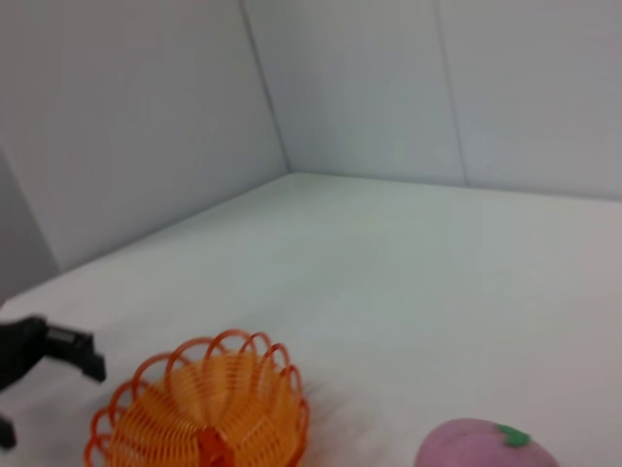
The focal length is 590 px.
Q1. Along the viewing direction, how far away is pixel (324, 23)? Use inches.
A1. 31.0

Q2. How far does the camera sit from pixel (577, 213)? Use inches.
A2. 20.8

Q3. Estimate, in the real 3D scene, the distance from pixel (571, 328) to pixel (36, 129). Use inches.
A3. 28.5

